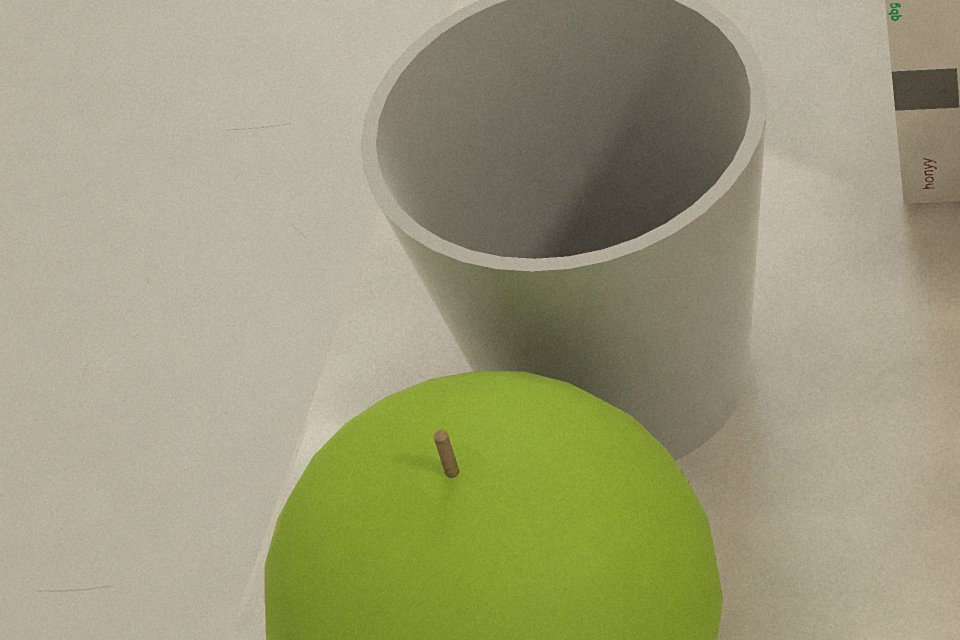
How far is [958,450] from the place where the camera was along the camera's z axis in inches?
20.59

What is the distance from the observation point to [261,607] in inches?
20.85

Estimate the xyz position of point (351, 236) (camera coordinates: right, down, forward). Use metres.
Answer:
(-0.084, -0.055, 1.720)

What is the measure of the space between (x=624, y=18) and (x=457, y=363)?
0.088 metres

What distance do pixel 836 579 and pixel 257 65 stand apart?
1375 mm

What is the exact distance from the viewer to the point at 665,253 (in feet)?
1.554

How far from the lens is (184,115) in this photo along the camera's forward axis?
1.825m

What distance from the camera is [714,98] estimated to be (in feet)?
1.690

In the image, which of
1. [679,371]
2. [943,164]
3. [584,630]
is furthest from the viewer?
[943,164]

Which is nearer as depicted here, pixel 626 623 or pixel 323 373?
pixel 626 623

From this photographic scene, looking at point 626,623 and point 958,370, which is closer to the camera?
point 626,623

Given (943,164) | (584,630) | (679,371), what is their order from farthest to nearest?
(943,164) > (679,371) > (584,630)

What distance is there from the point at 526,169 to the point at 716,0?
0.329ft

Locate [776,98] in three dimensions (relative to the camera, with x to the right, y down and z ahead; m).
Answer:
(0.067, -0.050, 0.595)

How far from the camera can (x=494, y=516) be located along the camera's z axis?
0.439 metres

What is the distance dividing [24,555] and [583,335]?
3.794 ft

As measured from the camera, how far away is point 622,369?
0.500m

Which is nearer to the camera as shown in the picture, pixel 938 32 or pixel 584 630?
pixel 584 630

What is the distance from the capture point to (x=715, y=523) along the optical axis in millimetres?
522

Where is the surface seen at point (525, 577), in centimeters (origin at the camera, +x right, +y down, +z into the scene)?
(0.8, 4.3, 43.5)

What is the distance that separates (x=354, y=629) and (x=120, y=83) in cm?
145.4

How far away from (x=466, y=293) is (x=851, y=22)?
16.2 centimetres

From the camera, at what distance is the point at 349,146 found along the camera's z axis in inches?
69.89
